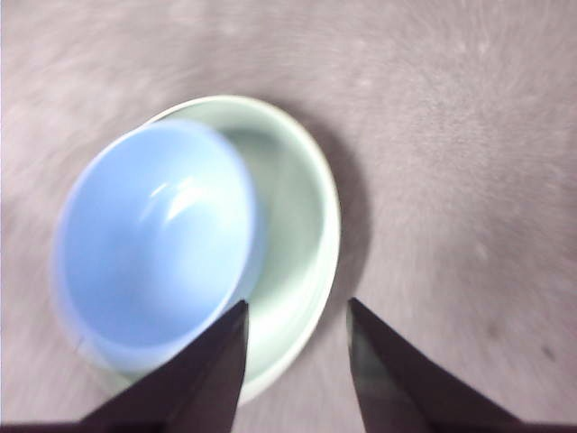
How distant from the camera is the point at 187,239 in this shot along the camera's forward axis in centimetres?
27.7

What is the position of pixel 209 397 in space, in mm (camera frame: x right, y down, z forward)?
(-18, 38, 85)

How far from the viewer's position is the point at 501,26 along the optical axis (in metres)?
0.239

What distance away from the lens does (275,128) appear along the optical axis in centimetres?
25.8

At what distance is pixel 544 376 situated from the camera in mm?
189

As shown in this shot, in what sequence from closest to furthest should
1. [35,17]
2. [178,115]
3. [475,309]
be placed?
[475,309] < [178,115] < [35,17]

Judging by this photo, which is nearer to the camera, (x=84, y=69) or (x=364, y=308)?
(x=364, y=308)

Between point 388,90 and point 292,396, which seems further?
point 388,90

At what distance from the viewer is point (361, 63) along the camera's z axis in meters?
0.271

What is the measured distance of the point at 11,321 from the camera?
0.337 m

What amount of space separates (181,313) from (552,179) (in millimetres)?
224

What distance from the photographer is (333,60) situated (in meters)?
0.280

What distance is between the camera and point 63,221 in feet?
0.820

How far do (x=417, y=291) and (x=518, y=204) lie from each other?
6.9cm

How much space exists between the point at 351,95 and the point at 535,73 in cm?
10.5

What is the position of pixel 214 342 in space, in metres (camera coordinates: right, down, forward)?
(-0.019, 0.029, 0.094)

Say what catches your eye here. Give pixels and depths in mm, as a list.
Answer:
- bowl (152, 244): 281 mm

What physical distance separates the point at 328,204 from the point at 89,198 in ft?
0.495
